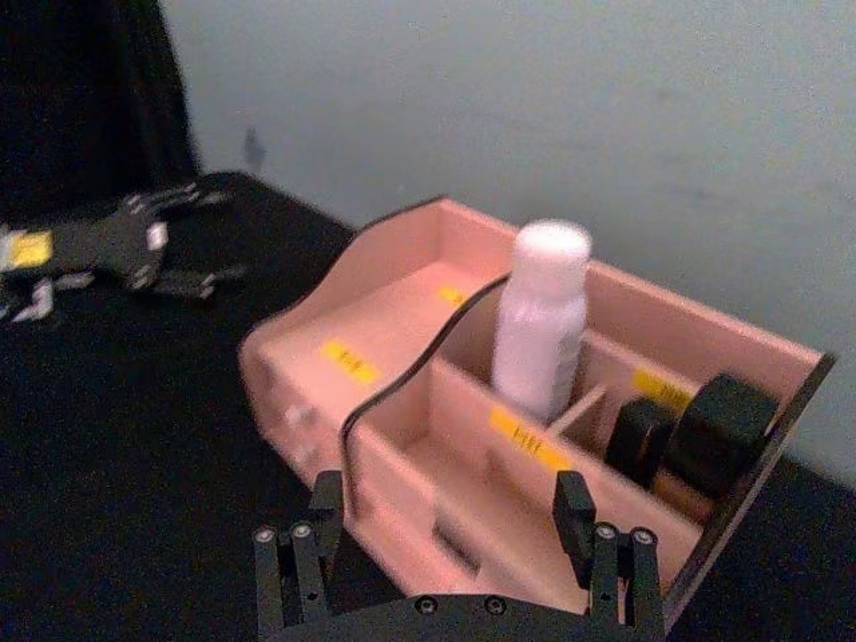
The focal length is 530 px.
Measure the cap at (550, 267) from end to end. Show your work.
True span ≈ 3.7 cm
Edge pixels: (548, 296), (554, 221)
Span in pixels = sqrt((554 - 548)^2 + (296 - 221)^2) = 75 px
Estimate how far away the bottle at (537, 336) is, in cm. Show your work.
True span ≈ 9.8 cm
Edge pixels: (523, 408), (560, 221)
Span in pixels = sqrt((560 - 523)^2 + (408 - 221)^2) = 191 px
Depth = focal length * true span / span in pixels = 530 * 9.8 / 191 = 27.2 cm
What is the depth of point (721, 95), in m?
0.32
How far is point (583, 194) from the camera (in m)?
0.43
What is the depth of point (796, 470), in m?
0.37
